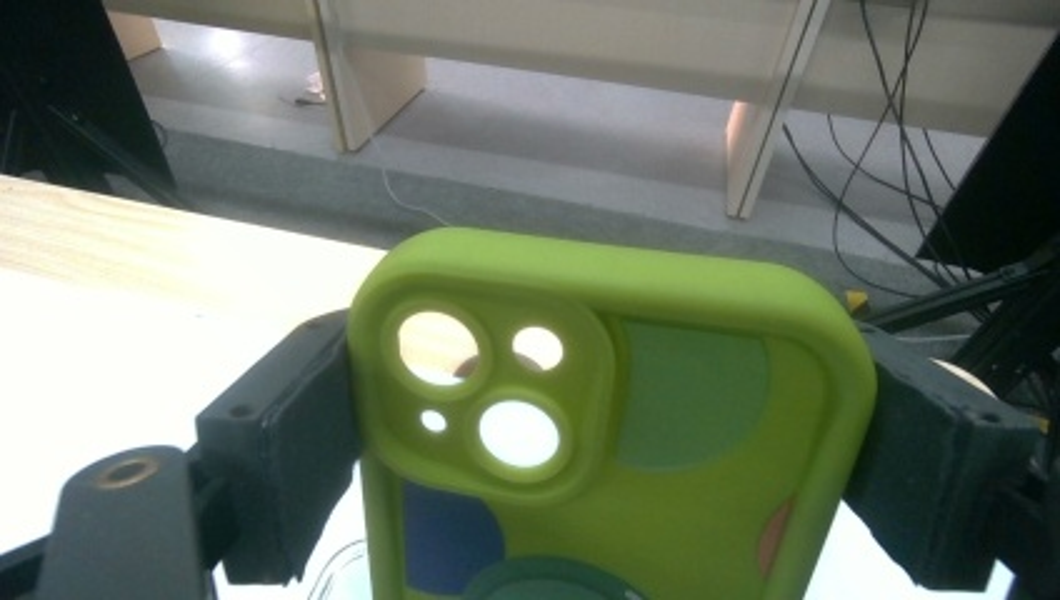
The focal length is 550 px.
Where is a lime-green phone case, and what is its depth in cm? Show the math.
Pixel: (608, 461)
Edge pixels: (358, 415), (868, 415)
Span in pixels = 868 - 358 = 510 px
True span ≈ 7.6 cm
Distance from the camera = focal length * true span / span in pixels = 550 * 7.6 / 510 = 8.2 cm
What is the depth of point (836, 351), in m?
0.073
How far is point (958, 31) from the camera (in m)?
1.093
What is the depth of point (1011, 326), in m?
0.984
